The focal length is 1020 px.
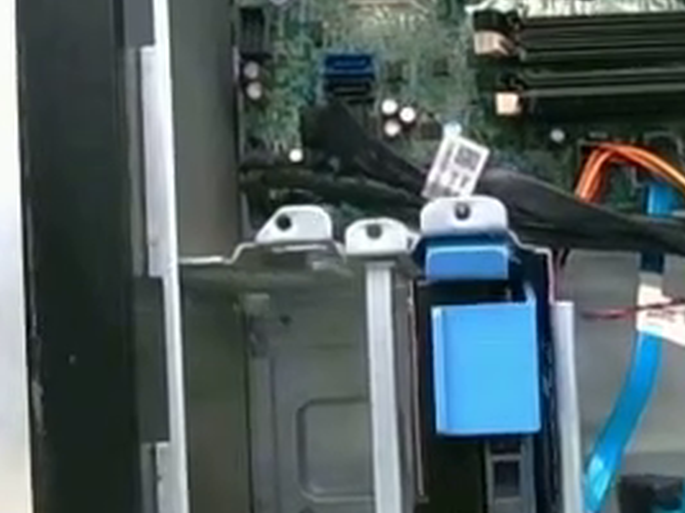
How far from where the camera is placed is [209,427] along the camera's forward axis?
0.312m

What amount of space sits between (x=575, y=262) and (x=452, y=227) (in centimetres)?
10.8

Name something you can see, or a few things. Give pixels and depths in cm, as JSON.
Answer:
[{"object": "latch", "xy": [486, 365], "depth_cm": 20.3}]

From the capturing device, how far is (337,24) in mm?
356

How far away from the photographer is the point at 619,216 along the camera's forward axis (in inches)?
10.82

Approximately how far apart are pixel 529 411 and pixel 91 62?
0.107m

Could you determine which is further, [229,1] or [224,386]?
[229,1]

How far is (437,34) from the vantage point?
0.351 meters

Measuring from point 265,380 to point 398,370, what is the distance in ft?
0.525

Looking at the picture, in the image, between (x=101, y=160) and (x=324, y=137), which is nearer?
(x=101, y=160)

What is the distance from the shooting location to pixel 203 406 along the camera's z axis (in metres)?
0.307

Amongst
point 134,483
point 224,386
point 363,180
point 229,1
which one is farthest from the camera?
point 229,1

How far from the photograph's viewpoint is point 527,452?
0.206 meters

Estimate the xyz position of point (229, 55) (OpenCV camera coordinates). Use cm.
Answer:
(-3.6, -6.7, 35.3)

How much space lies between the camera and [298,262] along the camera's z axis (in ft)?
0.791

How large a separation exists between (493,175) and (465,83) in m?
0.079

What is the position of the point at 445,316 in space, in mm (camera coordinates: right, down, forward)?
(21, 12, 205)

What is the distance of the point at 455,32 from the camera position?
0.350m
